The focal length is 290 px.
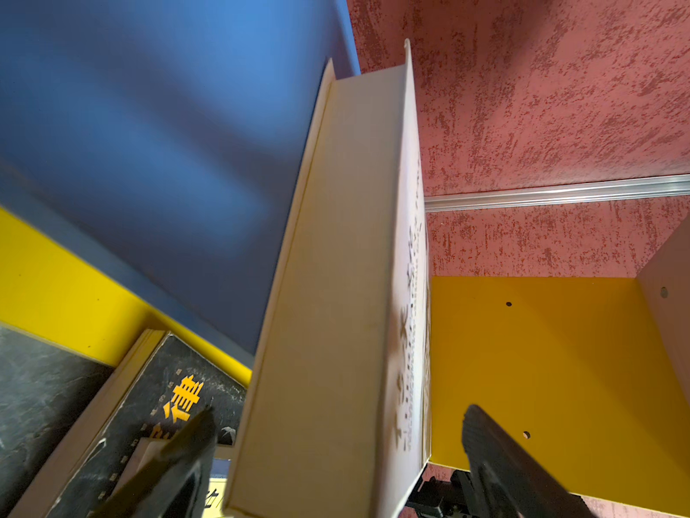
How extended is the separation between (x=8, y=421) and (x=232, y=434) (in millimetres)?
147

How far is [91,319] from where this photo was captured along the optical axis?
165mm

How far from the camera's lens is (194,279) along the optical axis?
6.6cm

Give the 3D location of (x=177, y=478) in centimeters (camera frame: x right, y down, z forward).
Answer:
(-4.2, 5.1, 7.1)

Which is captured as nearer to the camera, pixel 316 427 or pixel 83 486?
pixel 316 427

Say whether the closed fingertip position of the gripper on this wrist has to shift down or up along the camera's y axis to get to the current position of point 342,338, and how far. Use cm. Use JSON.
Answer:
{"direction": "up", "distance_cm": 2.9}

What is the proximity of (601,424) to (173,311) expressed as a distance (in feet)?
1.18

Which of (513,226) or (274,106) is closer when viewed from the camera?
(274,106)

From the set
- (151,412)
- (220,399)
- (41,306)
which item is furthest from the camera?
(220,399)

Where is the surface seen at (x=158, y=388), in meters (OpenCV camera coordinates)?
(-0.116, 0.076, 0.180)

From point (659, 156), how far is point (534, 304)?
0.50 metres

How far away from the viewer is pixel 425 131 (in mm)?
507

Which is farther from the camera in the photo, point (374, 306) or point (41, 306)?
point (41, 306)

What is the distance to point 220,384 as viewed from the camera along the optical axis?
0.23 m

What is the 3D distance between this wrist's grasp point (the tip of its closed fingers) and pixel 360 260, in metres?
0.05

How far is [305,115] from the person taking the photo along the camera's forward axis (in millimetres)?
124

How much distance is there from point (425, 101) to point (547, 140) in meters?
0.25

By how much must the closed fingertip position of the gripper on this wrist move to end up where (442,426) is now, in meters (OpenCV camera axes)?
(0.101, 0.108, 0.204)

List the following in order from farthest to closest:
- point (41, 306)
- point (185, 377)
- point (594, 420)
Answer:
point (594, 420) > point (185, 377) > point (41, 306)

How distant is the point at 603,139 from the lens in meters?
0.51

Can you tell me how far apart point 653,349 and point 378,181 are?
35.4cm

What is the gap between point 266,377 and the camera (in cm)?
8.4

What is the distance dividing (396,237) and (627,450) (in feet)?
1.03

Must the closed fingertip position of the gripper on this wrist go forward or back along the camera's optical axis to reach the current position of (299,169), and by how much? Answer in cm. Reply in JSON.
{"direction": "forward", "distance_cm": 2.3}

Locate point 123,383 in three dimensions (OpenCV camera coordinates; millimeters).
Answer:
(-128, 67, 165)

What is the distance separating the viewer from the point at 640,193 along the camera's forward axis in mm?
677

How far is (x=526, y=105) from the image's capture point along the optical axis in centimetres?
43.4
